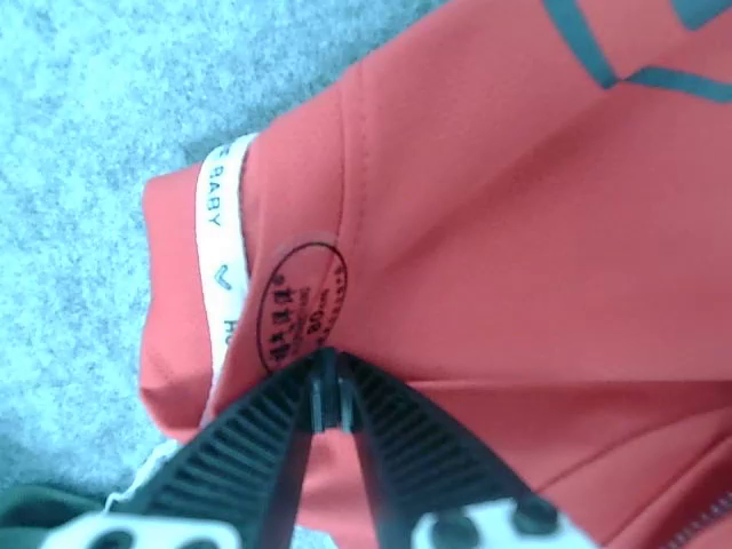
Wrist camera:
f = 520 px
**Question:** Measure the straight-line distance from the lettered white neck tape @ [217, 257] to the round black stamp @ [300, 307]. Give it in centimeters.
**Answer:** 2.3 centimeters

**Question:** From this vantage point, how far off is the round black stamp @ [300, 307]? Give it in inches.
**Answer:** 4.6 inches

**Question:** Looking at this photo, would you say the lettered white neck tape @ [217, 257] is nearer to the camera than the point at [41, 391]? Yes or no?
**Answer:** yes

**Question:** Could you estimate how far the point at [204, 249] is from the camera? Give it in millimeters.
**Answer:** 121 millimeters

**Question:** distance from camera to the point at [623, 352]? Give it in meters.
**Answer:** 0.118 meters

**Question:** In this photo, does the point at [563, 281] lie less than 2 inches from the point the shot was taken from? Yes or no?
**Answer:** no

